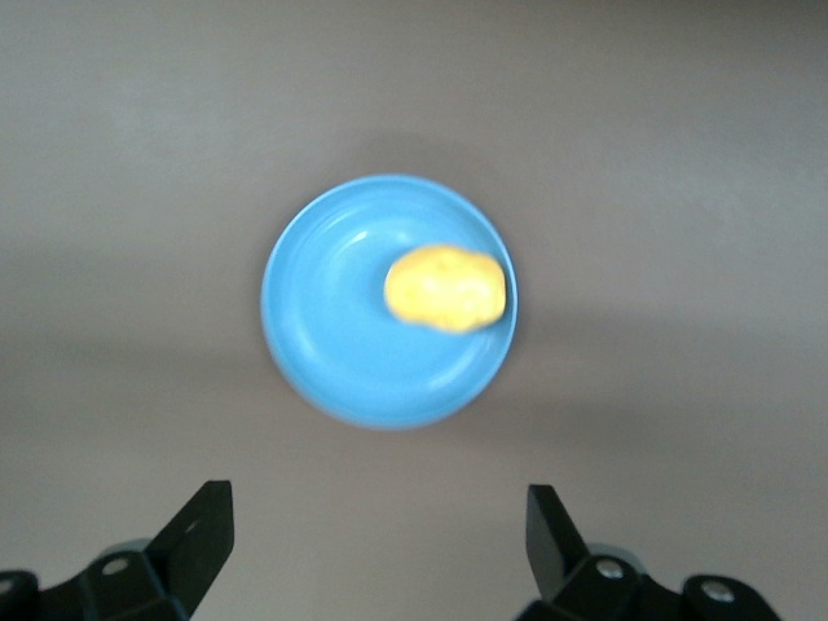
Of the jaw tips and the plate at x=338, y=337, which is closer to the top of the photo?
the plate at x=338, y=337
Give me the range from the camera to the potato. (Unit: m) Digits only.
0.36
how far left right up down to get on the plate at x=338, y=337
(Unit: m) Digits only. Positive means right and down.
[-0.05, -0.01]
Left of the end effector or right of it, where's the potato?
right
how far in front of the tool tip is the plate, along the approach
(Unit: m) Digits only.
0.25
